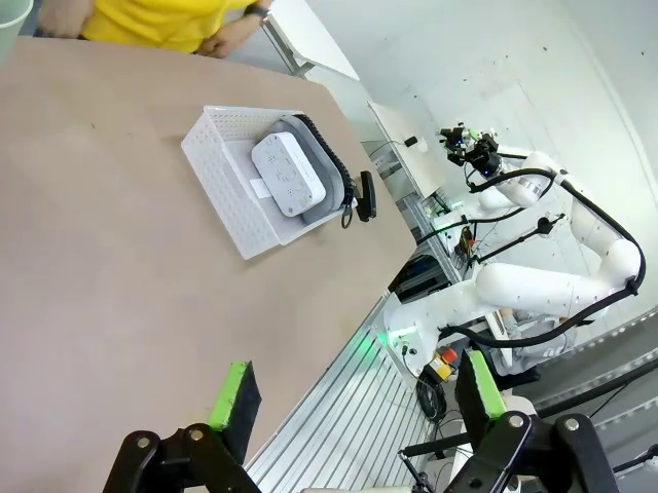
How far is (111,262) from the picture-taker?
13.39 inches

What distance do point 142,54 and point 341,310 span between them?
554mm

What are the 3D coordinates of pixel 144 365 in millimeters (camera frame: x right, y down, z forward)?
(-182, 111, 323)

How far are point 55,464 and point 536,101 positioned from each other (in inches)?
150.59

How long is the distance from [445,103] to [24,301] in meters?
3.68

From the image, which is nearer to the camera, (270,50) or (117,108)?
(117,108)

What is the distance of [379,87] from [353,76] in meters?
2.24

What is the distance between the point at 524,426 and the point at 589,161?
12.333 feet

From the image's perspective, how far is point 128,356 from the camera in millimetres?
313

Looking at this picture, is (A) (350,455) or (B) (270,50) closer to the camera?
(A) (350,455)

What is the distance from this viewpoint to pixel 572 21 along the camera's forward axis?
253.5cm

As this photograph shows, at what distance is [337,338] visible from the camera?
1.961ft

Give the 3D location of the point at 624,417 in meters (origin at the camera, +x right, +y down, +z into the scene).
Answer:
(2.413, 1.353, 2.134)

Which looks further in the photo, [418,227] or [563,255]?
[563,255]

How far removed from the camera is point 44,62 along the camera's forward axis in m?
0.33

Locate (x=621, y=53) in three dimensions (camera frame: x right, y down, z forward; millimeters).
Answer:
(2789, -1901, 2381)

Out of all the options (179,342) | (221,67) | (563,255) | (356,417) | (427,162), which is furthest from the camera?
(563,255)

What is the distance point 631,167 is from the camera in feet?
8.68

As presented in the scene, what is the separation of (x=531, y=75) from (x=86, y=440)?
3847 mm

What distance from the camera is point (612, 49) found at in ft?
7.94

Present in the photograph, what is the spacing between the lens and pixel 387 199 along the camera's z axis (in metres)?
1.08

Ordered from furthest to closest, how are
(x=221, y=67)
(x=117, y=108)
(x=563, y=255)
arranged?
1. (x=563, y=255)
2. (x=221, y=67)
3. (x=117, y=108)

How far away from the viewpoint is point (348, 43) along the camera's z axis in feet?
11.40
